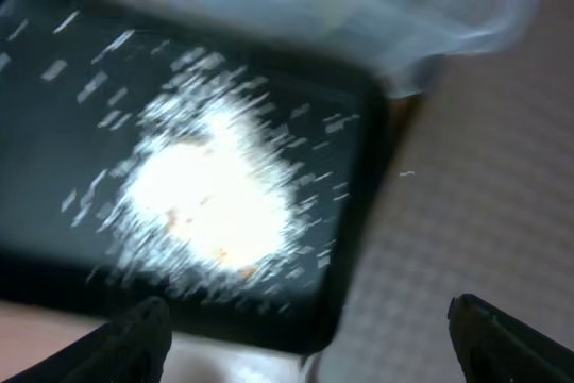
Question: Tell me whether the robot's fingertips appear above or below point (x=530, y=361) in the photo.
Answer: above

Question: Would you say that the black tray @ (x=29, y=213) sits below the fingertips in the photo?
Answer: no

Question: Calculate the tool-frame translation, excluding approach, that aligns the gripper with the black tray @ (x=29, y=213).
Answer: 18.5cm to the left / 4.1cm down

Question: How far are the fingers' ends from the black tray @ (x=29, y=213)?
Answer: 22.9cm

